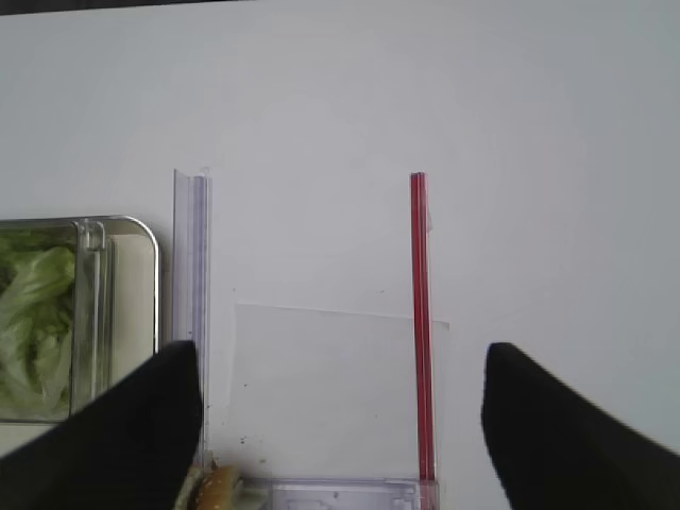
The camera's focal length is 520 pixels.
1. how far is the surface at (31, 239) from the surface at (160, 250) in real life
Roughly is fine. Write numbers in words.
nine centimetres
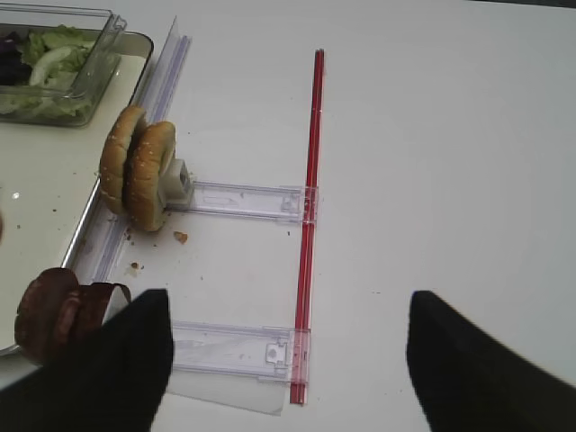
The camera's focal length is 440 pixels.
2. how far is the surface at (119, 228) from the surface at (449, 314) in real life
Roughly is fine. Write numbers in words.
thirty-four centimetres
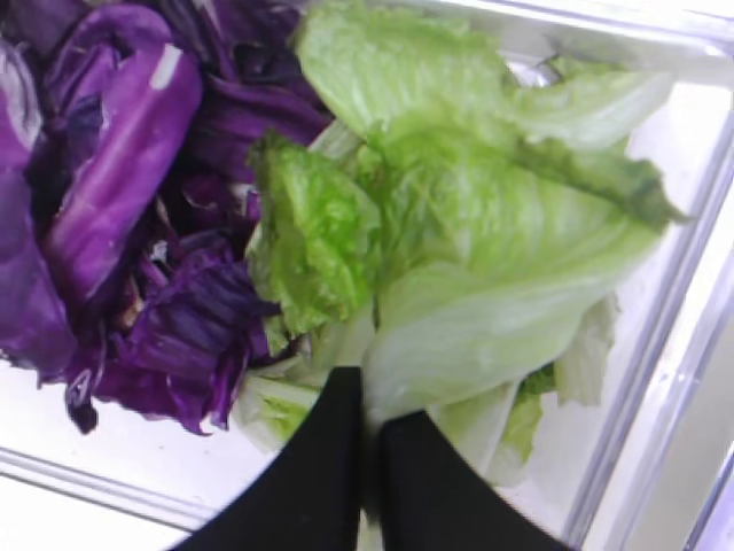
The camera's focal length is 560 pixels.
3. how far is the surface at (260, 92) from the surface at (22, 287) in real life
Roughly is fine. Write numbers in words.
eight centimetres
